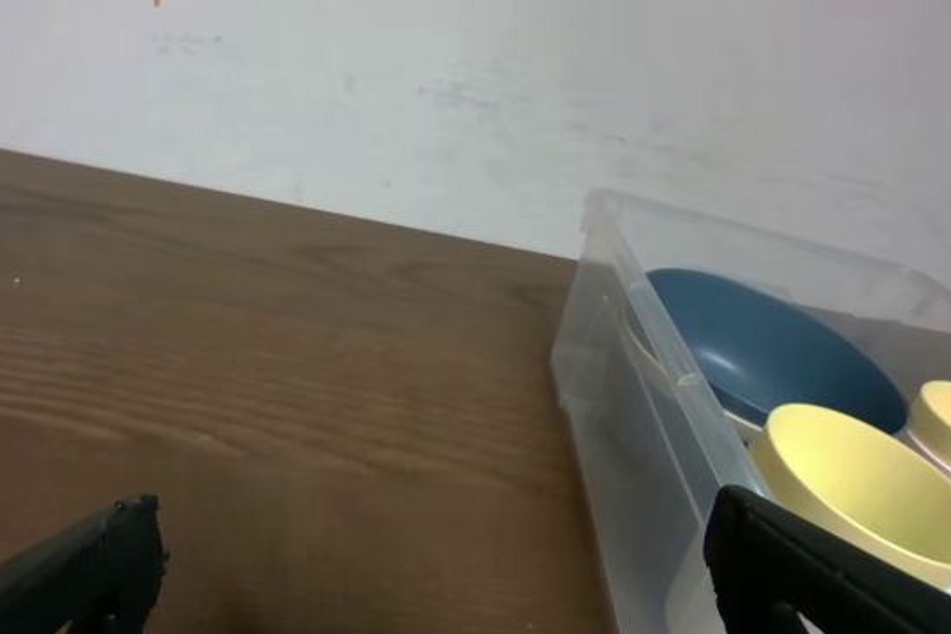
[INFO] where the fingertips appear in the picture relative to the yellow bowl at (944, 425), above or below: Below
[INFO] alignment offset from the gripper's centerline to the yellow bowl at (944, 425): 26.9 cm to the right / 10.6 cm down
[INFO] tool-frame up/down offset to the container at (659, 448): 8.7 cm down
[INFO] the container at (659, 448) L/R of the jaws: Right
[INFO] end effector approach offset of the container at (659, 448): 12.6 cm
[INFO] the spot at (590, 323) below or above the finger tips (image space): Above
